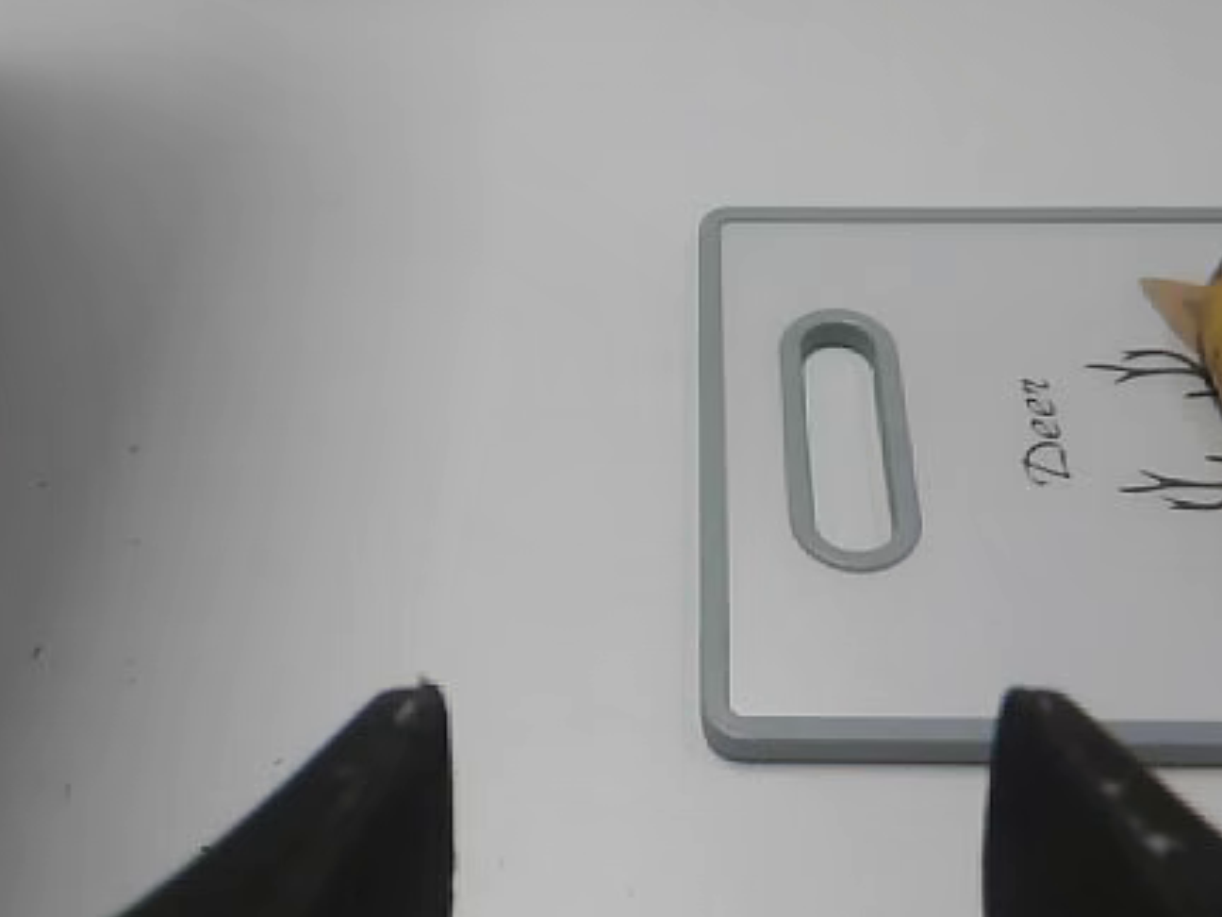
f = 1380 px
Does the grey handle appear somewhere other than left of the photo's centre?
yes
If you covered the half of the photo that does show the grey handle, which half would stay visible, left or right?
left
